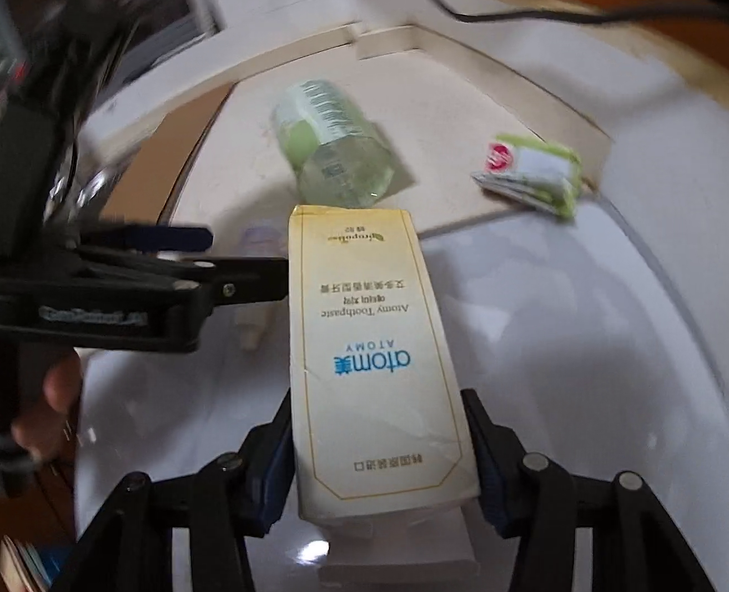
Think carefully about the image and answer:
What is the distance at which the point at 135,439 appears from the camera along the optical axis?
16.0 cm

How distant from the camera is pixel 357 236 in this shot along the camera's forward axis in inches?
5.10

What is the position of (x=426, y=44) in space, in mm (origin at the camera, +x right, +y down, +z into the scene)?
(81, -354, 376)

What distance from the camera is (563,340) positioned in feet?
0.45

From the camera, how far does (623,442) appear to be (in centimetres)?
10.3

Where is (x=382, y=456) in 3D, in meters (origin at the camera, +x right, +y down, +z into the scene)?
(0.004, 0.043, 0.084)

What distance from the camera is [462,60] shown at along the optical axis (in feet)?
0.98

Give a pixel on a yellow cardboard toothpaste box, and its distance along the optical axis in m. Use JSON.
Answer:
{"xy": [373, 358], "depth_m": 0.101}

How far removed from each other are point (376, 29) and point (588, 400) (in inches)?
21.09

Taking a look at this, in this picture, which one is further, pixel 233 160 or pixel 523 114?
pixel 233 160

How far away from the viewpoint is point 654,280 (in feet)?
0.45

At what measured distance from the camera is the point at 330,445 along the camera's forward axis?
0.09 m

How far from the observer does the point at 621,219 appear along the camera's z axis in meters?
0.16

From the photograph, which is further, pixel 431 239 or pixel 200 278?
pixel 431 239

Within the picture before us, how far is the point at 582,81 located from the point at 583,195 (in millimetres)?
77

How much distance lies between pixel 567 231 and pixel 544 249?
2.2 centimetres

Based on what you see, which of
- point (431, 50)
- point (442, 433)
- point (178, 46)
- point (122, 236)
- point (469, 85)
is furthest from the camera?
point (178, 46)

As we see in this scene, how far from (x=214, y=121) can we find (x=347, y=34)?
1.032 ft
